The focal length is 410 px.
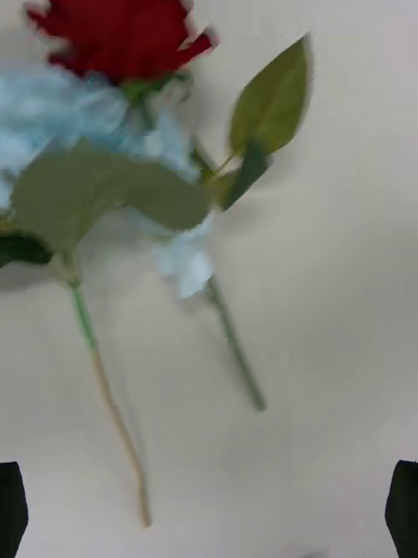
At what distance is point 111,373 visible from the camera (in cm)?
28.5

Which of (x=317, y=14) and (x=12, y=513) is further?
(x=317, y=14)

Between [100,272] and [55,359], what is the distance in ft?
0.21

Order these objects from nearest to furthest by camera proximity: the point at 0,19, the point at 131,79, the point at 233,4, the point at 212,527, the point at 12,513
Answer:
the point at 12,513 < the point at 131,79 < the point at 0,19 < the point at 233,4 < the point at 212,527

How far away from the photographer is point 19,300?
10.14 inches

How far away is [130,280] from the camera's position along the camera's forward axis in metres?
0.28

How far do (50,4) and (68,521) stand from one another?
32.2cm

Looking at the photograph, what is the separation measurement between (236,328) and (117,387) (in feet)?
0.31

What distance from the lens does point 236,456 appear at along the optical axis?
33.1 cm

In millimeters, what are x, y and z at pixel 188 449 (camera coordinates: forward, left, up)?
(315, 16, -130)

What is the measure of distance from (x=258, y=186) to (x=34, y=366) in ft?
0.65

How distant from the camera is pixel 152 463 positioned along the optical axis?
307 millimetres

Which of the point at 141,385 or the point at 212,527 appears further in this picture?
the point at 212,527

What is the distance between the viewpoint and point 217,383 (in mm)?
313

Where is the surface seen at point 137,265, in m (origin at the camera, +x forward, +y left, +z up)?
(0.278, 0.048, 0.009)

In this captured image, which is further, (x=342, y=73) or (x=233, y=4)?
(x=342, y=73)

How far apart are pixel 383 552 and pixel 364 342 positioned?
0.23 m

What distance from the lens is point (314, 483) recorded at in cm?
36.2

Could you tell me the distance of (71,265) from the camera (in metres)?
0.23

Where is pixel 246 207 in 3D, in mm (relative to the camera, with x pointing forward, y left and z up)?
(297, -27, 52)

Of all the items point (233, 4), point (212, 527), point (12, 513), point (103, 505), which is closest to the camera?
point (12, 513)

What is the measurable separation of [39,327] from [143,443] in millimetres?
114

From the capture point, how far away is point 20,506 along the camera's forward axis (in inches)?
4.14
